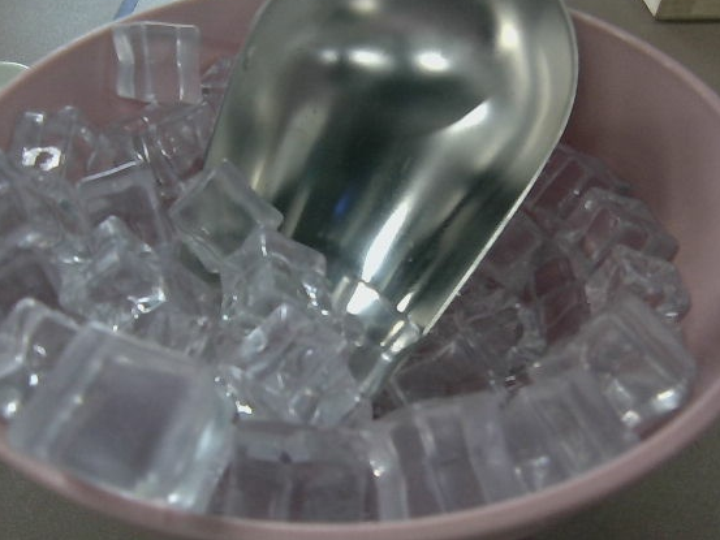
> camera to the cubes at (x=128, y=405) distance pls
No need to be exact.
approximately 9cm
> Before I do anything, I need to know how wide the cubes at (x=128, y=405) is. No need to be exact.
approximately 3cm
